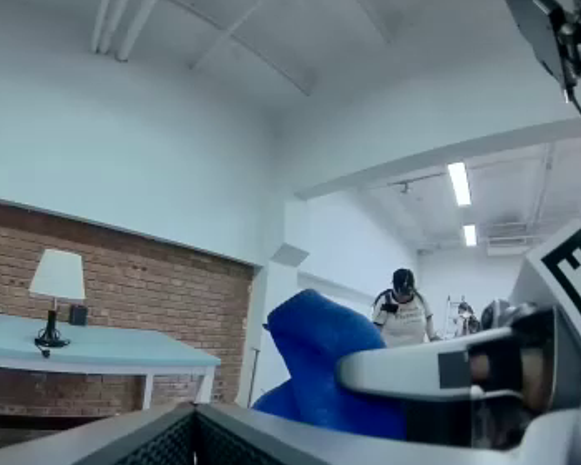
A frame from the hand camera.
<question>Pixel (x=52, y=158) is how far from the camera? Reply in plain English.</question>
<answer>It's about 107 cm away.</answer>
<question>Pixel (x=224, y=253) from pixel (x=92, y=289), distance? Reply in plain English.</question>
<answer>Close to 108 cm.</answer>
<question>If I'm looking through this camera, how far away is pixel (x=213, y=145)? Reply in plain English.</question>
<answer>Approximately 212 cm.</answer>
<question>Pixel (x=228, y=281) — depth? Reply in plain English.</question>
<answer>Its depth is about 215 cm.</answer>
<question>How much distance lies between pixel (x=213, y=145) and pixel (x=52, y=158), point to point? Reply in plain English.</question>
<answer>About 131 cm.</answer>
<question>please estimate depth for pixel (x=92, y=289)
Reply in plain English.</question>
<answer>Approximately 123 cm.</answer>
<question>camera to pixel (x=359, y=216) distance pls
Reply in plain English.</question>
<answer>I'd say 422 cm.</answer>
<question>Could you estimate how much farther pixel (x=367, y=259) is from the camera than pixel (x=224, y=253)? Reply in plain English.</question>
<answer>Around 223 cm deeper.</answer>
